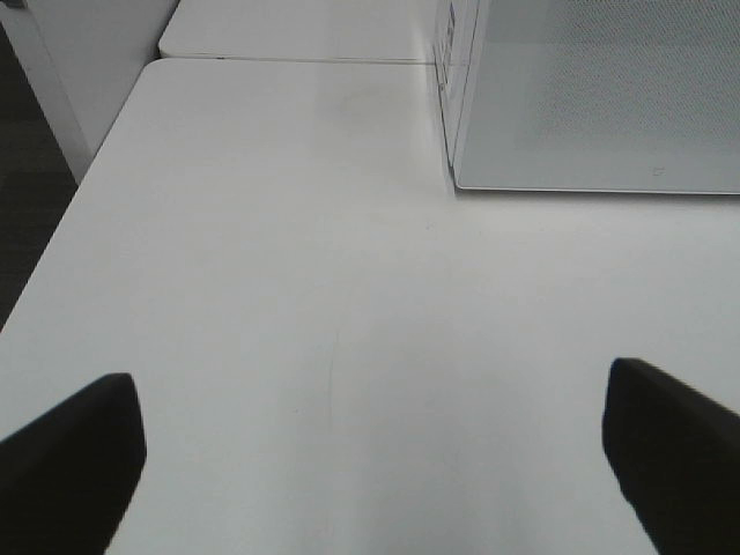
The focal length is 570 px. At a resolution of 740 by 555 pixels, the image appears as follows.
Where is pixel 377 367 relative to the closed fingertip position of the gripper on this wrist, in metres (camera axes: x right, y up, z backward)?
(0.007, -0.052, -0.295)

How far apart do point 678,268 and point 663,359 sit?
0.322 ft

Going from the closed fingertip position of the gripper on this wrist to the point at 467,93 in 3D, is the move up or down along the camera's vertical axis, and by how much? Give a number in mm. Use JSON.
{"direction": "up", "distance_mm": 163}

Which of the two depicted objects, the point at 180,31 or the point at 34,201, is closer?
the point at 180,31

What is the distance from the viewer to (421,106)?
64.7 centimetres

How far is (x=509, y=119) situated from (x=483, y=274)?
13.0 centimetres

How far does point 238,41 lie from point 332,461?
1.887 feet

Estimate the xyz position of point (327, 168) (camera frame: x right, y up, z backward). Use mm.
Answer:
(-40, 84, -573)

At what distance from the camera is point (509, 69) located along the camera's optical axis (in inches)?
17.14

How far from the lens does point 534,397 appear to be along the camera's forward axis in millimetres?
401

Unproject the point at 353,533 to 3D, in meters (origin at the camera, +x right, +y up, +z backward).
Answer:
(-0.009, -0.166, -0.339)

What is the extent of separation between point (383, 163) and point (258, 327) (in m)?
0.226

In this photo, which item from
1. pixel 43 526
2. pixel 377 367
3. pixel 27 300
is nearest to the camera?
pixel 43 526

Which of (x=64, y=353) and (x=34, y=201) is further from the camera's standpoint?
(x=34, y=201)

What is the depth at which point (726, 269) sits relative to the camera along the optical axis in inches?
18.99

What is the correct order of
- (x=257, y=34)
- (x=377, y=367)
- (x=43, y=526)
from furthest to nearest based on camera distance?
(x=257, y=34)
(x=377, y=367)
(x=43, y=526)

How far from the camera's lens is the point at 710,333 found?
439 mm

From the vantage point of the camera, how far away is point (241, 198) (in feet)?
1.775

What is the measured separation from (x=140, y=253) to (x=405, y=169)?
260 millimetres

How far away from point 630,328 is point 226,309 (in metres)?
0.314

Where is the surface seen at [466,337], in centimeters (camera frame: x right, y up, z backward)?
(7.5, -6.5, -43.5)

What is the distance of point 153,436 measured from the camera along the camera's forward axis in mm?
379

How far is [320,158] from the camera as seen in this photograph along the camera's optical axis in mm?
583

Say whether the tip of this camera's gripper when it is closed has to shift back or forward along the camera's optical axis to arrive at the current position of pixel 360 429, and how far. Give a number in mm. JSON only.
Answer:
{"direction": "forward", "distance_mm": 262}

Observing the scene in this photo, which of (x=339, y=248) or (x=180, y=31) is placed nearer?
(x=339, y=248)

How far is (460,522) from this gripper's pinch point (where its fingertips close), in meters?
0.264

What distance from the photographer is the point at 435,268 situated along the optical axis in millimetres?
482
